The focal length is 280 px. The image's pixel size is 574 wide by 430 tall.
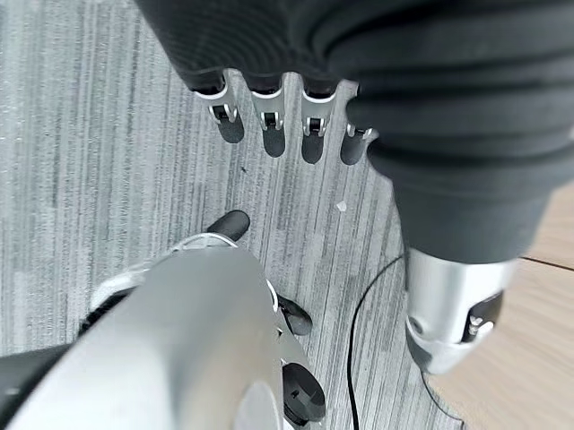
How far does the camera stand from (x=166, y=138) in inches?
23.45

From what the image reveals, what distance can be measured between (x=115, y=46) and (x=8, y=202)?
384mm

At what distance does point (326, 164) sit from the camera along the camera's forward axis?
2.165ft

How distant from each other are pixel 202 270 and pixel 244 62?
0.115 meters

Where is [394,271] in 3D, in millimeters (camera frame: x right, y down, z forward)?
(264, 111, 731)

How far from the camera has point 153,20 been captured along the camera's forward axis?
0.068 m

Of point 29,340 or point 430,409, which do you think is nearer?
point 29,340

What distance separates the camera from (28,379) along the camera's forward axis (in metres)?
0.081

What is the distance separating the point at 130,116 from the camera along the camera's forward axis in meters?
0.581

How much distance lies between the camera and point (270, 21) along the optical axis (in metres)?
0.059

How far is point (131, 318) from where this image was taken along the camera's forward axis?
10.8 cm

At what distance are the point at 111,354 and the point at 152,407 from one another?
22 mm

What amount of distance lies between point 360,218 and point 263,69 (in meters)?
0.640

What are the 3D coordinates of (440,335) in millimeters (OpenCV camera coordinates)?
(37, 27, 70)

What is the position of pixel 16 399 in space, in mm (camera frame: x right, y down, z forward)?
(-77, 48, 76)

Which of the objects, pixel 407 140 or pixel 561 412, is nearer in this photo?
pixel 407 140

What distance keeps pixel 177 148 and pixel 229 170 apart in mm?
116

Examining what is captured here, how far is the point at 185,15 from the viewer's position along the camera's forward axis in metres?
0.063

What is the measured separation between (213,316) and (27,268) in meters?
0.697

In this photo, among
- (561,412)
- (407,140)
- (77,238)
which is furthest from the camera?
(77,238)

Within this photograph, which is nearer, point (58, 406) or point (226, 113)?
point (58, 406)

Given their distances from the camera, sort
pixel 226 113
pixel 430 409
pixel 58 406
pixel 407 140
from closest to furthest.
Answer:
1. pixel 407 140
2. pixel 58 406
3. pixel 226 113
4. pixel 430 409

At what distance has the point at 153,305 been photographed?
0.118 metres
